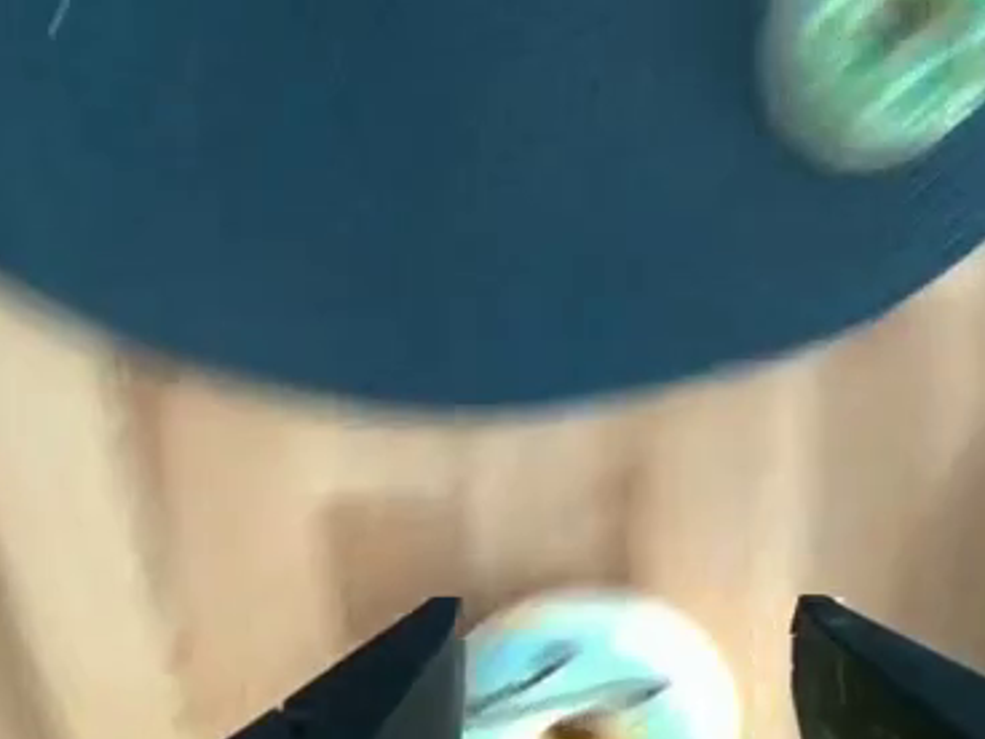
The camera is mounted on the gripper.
the green-frosted mini donut left/right of gripper:
right
fingers to the green-frosted mini donut forward along the gripper's axis (centimeters):
10.3
